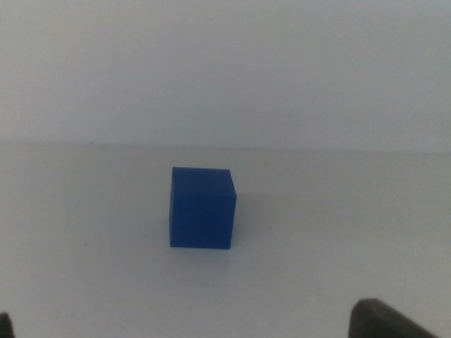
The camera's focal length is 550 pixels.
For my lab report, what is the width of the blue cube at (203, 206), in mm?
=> 52
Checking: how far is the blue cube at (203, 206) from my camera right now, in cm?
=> 43.9
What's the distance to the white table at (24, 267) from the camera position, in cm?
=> 43.3
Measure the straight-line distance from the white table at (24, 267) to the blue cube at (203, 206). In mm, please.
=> 150
